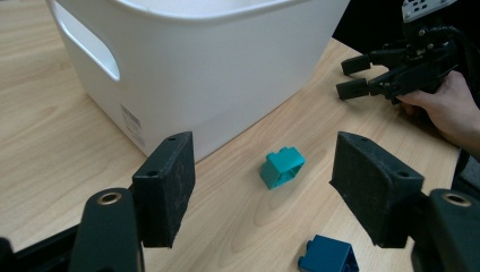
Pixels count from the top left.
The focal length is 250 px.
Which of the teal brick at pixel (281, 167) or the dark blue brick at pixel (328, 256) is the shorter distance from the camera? The dark blue brick is the nearer one.
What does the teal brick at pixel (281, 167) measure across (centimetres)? Best guess: 4 cm.
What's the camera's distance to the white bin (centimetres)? That's 15 cm.
